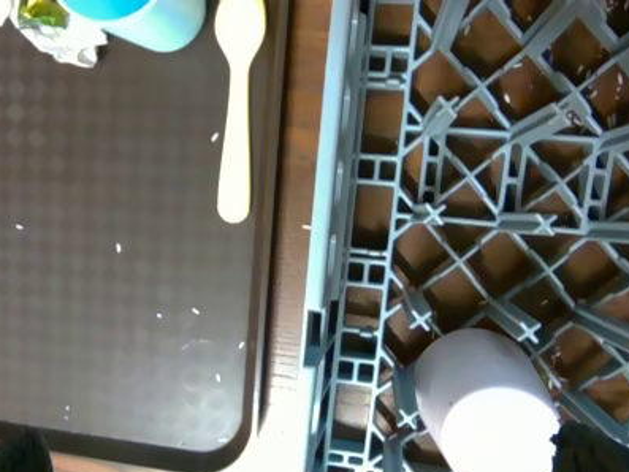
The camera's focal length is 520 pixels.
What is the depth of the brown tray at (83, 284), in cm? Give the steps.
Actual size ≈ 29.1 cm
Edges: (87, 70), (87, 455)
Apparent size = 455 - 70 = 385 px
Distance = focal length × actual size / apparent size = 520 × 29.1 / 385 = 39.3 cm
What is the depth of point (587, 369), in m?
0.333
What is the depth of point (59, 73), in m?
0.370
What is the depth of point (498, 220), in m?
0.319
